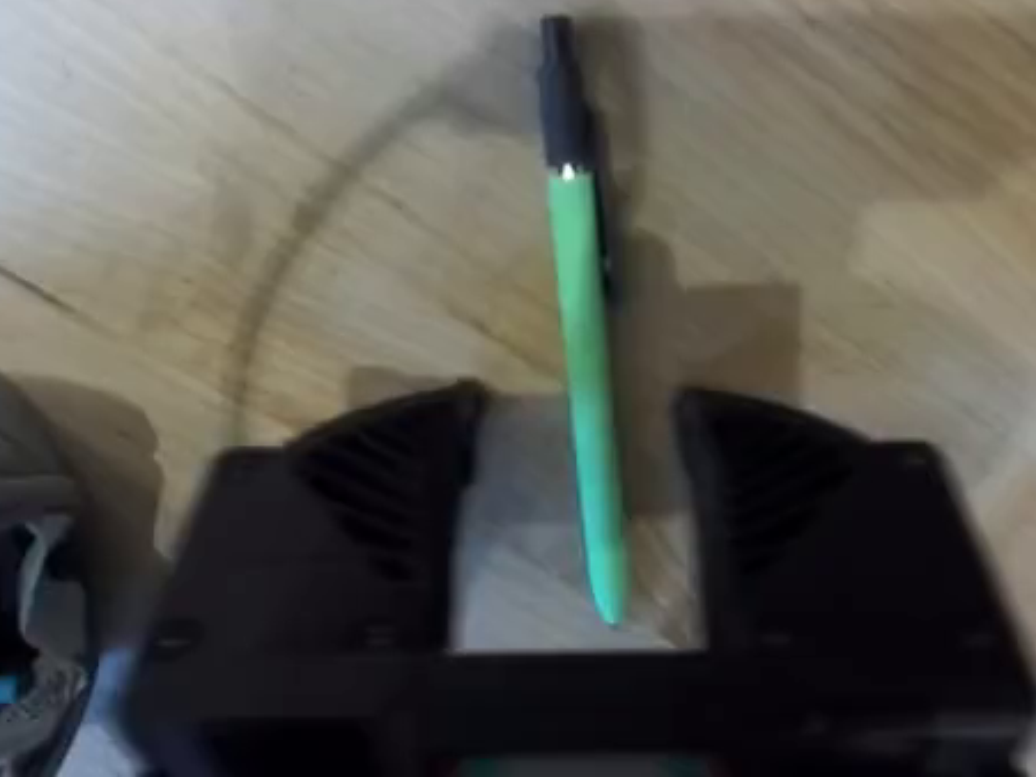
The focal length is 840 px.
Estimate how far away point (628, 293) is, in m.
0.208
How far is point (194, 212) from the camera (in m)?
0.202
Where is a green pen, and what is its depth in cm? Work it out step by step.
Pixel: (582, 387)
Endpoints: (558, 18), (613, 625)
Size in the image = √((613 - 558)² + (625 - 18)²) = 609 px
Real size ≈ 15.0 cm
Depth = focal length × real size / size in the image = 840 × 15.0 / 609 = 20.7 cm
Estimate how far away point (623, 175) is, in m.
0.202
